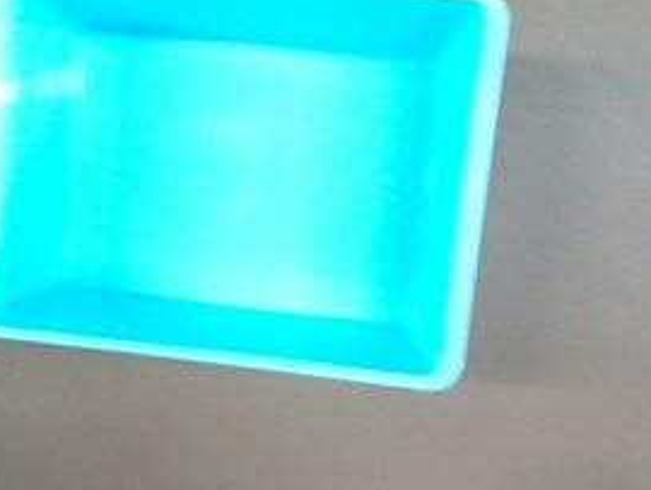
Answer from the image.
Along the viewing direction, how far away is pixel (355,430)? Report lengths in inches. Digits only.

12.9

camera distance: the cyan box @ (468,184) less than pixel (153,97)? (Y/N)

Y

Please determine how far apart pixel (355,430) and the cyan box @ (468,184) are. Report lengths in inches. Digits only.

4.3

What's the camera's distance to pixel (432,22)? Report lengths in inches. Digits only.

11.2

